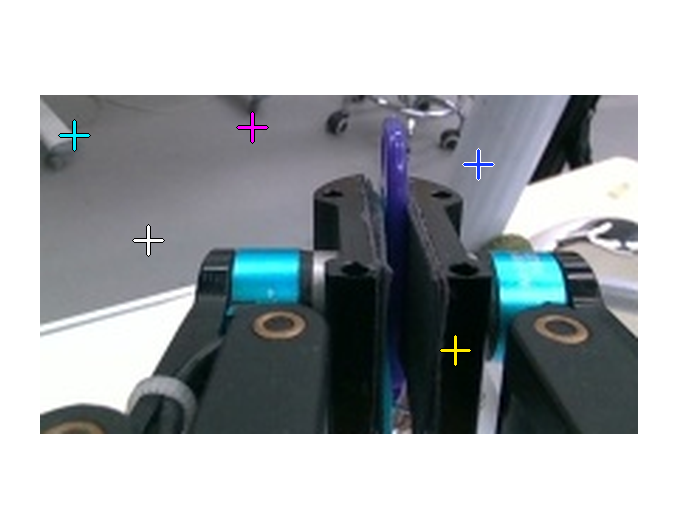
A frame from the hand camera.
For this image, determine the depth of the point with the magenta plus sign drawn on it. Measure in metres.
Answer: In this image, the depth of the point with the magenta plus sign drawn on it is roughly 1.68 metres.
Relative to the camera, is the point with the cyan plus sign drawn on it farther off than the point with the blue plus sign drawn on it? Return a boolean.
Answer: True
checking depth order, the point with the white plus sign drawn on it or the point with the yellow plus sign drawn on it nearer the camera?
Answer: For the point with the white plus sign drawn on it versus the point with the yellow plus sign drawn on it, closer to the camera is the point with the yellow plus sign drawn on it.
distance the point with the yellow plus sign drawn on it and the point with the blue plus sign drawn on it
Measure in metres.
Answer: The distance of the point with the yellow plus sign drawn on it from the point with the blue plus sign drawn on it is about 0.08 metres.
